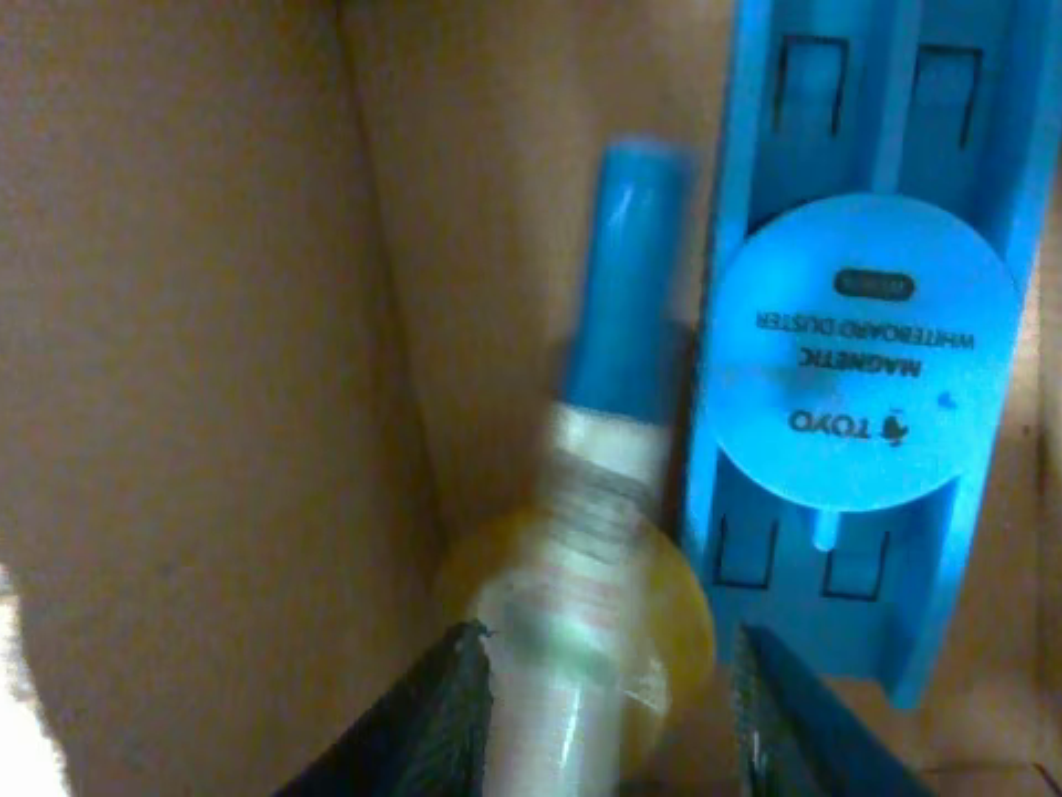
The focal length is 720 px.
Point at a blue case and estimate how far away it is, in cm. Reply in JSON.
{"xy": [892, 122], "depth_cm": 11.5}
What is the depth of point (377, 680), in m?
0.122
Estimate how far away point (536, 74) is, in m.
0.141
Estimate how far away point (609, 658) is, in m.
0.125
